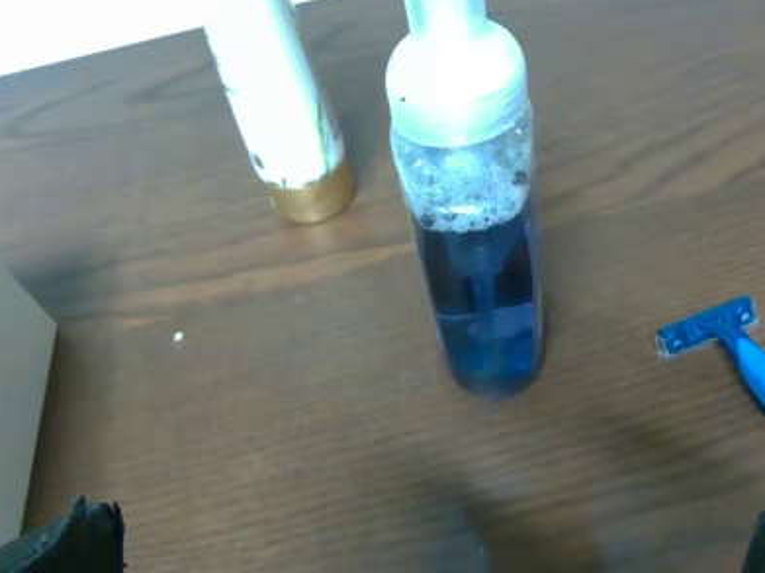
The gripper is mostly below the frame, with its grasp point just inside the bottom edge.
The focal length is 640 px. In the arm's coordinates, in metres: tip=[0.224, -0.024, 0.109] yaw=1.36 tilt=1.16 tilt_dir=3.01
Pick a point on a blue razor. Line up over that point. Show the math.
Blue razor: at (720, 323)
Going straight down, the gripper lands: below the picture
Error right in the picture ≈ 0.094 m
Error up in the picture ≈ 0.131 m
Picture right, in the arm's axes = (cos(yaw), sin(yaw)) = (cos(1.36), sin(1.36)) = (0.209, 0.978)
Picture up, in the arm's axes = (-sin(yaw), cos(yaw)) = (-0.978, 0.209)
Move = error right × picture right + error up × picture up = 0.094 × (0.209, 0.978) + 0.131 × (-0.978, 0.209) = (-0.108, 0.119) m
New position = tip + move = (0.224, -0.024) + (-0.108, 0.119) = (0.116, 0.095) m
Distance to move = √((-0.108)² + 0.119²) = 0.161 m
Already lined up (within 0.02 m)? 0.161 ≥ 0.02, so no
